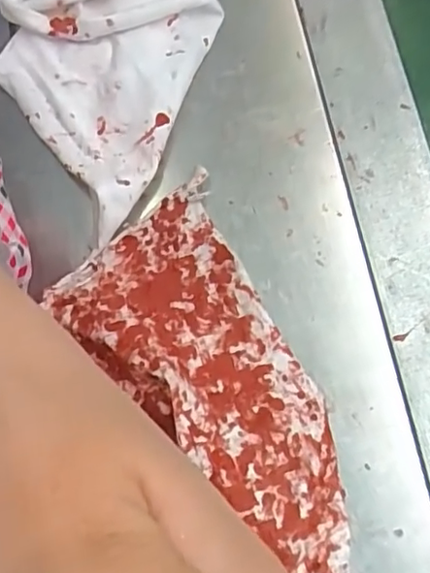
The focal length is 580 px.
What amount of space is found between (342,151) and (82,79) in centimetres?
14.6

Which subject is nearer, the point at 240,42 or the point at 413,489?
the point at 413,489

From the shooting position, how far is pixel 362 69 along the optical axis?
0.322 m

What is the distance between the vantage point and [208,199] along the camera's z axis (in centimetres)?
29.6

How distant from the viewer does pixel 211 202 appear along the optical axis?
0.297 m

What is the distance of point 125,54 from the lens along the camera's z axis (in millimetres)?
302

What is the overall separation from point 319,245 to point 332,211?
19 millimetres

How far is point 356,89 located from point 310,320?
0.134m

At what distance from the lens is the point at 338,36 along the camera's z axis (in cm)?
32.8

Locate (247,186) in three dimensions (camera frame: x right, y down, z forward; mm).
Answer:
(17, -52, 301)

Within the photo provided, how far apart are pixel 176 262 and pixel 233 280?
0.030m

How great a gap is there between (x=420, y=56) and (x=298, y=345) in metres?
0.183

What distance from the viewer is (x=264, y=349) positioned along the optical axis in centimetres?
28.2

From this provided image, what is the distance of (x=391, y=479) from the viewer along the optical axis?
27.8 centimetres

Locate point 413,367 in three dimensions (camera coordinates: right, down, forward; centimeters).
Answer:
(9.6, 3.9, 29.0)

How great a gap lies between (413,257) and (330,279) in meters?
0.046

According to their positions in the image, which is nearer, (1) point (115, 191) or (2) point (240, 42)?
(1) point (115, 191)

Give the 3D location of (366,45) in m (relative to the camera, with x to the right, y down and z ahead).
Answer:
(0.087, -0.138, 0.325)

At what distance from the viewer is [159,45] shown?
0.302 m

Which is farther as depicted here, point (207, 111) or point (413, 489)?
point (207, 111)

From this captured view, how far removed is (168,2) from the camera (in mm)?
304
